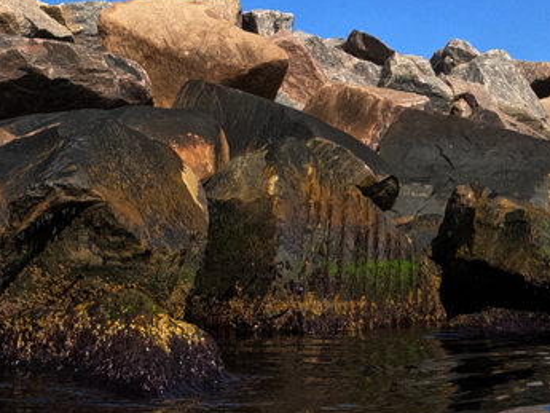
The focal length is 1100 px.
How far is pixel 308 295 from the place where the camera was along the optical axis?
33.4ft

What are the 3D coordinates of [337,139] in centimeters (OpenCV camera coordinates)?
(79, -87, 1442)

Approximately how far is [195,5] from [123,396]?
522 inches

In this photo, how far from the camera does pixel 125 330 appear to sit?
638 cm

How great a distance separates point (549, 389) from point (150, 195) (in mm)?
3326

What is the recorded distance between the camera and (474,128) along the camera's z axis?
1785 centimetres

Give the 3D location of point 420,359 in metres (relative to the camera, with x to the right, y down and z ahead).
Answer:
(0.96, 1.03, 7.58)

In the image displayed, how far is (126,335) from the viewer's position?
6.34 meters

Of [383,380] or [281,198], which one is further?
[281,198]

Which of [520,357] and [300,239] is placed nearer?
[520,357]

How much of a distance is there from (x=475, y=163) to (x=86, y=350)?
11.6m

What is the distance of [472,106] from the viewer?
2389 centimetres

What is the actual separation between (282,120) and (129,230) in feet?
22.5

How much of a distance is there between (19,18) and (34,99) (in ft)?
13.7

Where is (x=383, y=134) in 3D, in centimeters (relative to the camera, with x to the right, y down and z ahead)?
(170, -115, 1780)

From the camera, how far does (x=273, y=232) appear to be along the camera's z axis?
1011cm

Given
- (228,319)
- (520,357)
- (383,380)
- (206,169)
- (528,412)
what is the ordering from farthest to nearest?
(206,169), (228,319), (520,357), (383,380), (528,412)

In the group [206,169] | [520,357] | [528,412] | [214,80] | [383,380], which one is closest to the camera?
[528,412]

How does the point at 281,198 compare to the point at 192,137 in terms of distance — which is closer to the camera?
the point at 281,198

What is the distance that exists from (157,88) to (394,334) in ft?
28.0

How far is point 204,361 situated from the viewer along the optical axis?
6.29 m

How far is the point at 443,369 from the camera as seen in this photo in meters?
6.97

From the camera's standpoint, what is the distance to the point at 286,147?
10797mm
